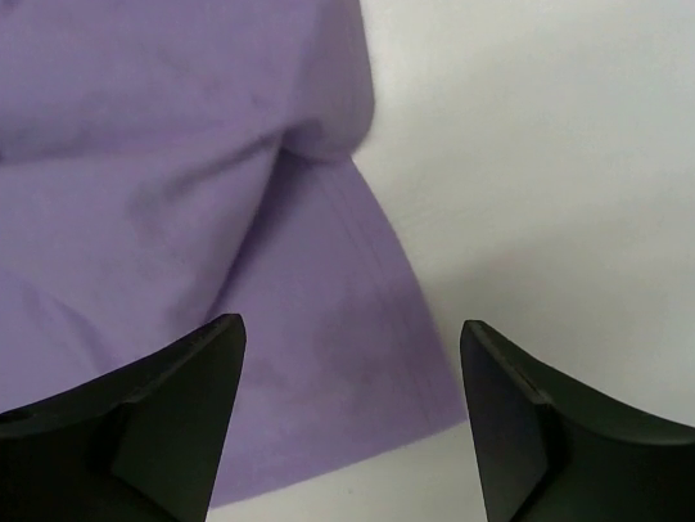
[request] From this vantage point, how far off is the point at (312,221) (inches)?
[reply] About 9.6 in from the camera.
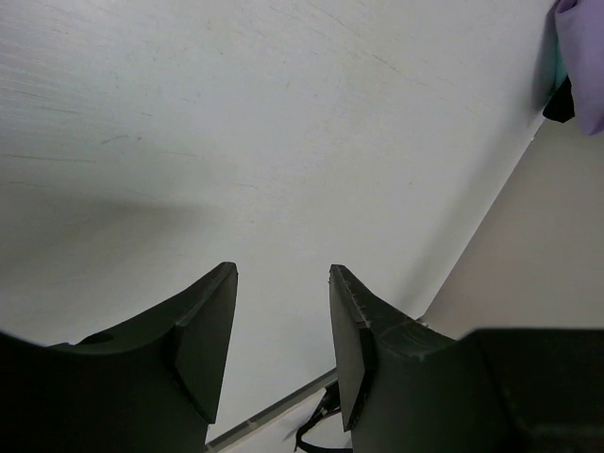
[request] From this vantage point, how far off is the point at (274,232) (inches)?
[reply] About 10.2 in from the camera.
